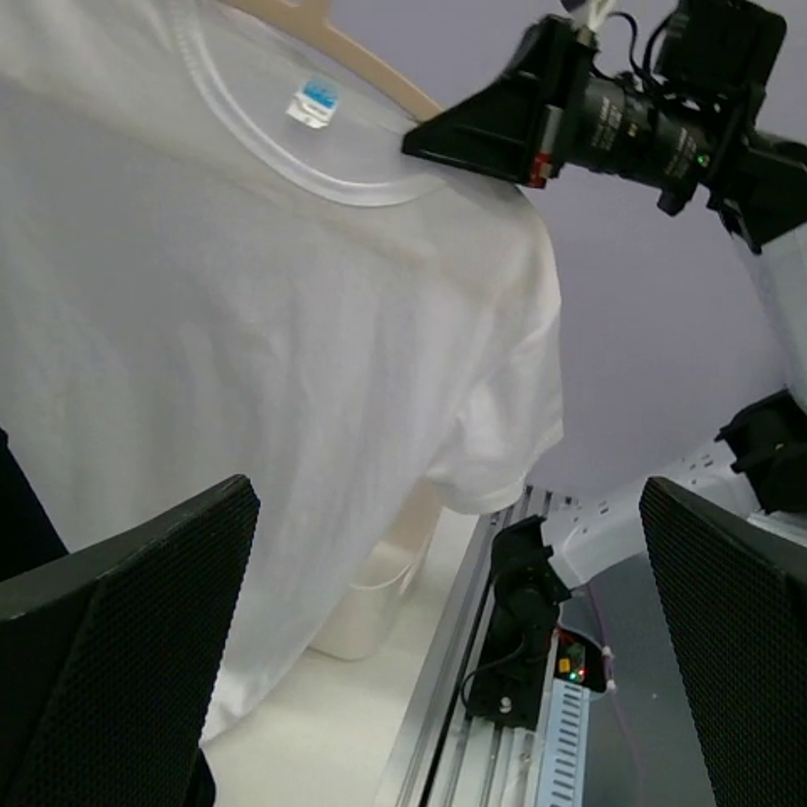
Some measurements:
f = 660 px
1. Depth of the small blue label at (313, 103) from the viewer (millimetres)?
approximately 403 millimetres
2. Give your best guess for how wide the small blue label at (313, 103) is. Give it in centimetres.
approximately 2.5 centimetres
